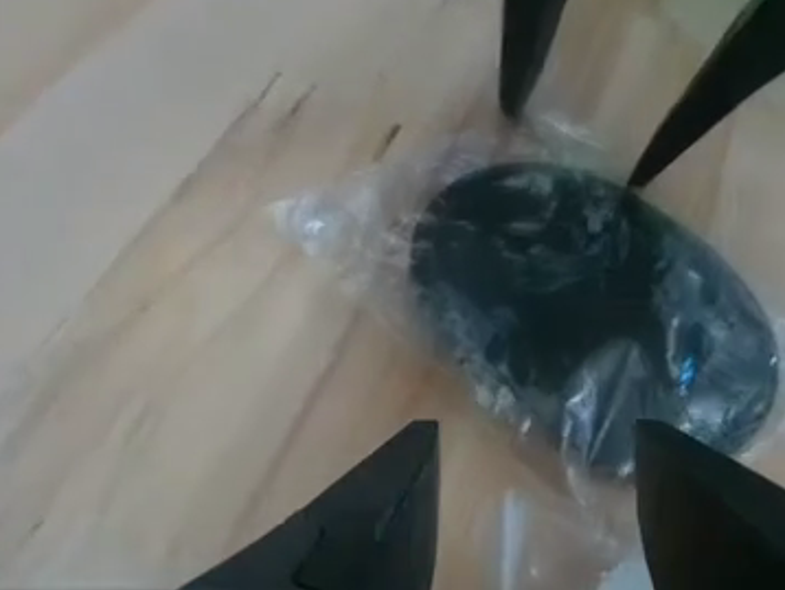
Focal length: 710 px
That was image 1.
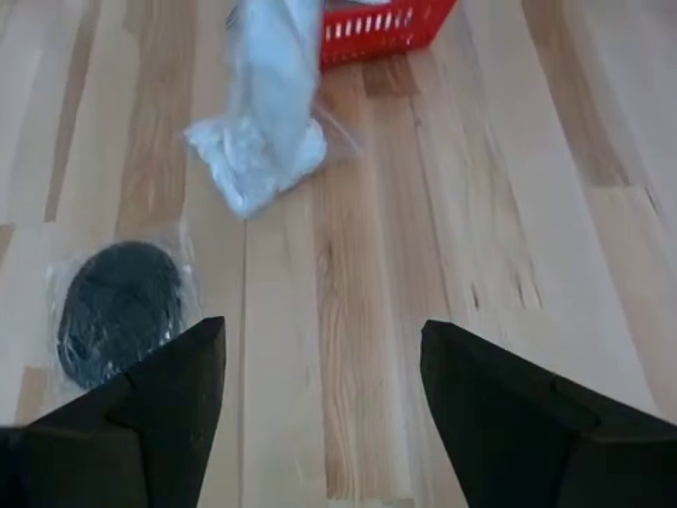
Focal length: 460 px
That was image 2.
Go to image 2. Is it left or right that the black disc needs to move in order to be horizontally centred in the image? Right.
